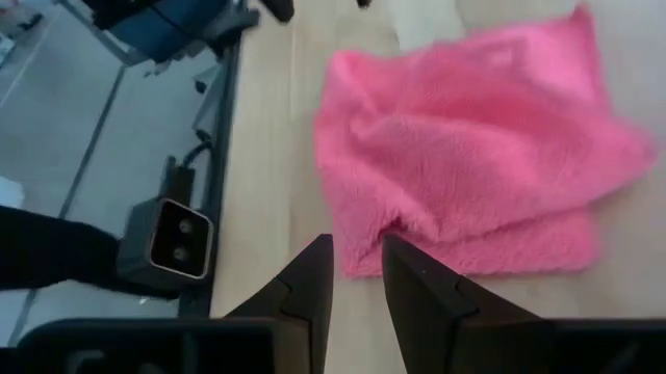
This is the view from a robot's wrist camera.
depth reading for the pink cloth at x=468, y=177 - 16.5 centimetres.
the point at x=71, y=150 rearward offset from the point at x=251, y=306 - 201.9 centimetres.
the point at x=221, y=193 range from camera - 25.9 centimetres.
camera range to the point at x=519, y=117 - 17.1 centimetres.
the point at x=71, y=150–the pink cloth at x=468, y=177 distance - 256.3 centimetres.
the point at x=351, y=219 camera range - 18.6 centimetres.
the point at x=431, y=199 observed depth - 17.4 centimetres.
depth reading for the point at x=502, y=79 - 17.9 centimetres.
